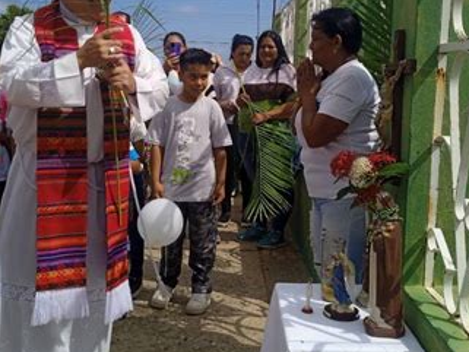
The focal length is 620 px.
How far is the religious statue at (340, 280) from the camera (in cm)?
228.3
